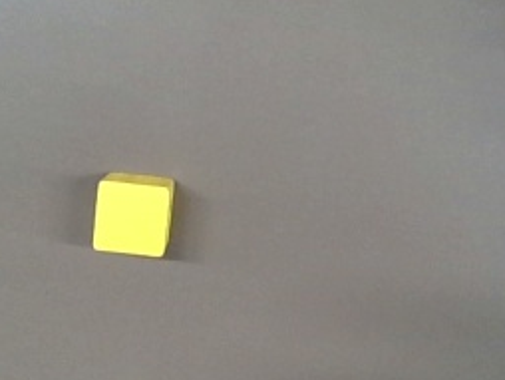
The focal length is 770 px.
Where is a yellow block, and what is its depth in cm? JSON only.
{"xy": [136, 203], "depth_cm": 52.9}
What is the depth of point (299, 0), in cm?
55.2
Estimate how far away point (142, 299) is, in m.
0.589
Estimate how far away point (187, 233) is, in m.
0.580
